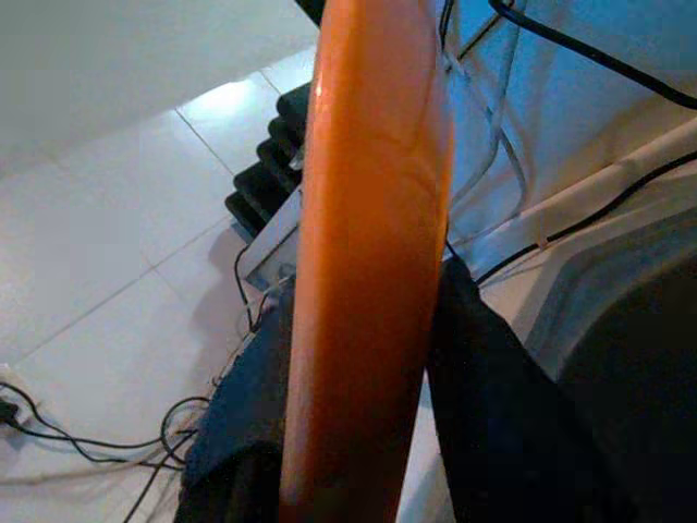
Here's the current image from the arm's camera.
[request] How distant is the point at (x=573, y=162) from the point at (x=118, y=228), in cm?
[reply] 77.0 cm
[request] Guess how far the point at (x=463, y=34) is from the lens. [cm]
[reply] 35.6 cm
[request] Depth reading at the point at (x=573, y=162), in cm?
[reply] 39.1 cm
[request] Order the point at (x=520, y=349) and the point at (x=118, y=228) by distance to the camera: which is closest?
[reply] the point at (x=520, y=349)
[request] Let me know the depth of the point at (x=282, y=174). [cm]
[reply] 73.7 cm
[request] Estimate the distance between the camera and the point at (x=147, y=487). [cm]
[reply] 67.7 cm
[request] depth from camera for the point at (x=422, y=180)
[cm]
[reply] 7.1 cm
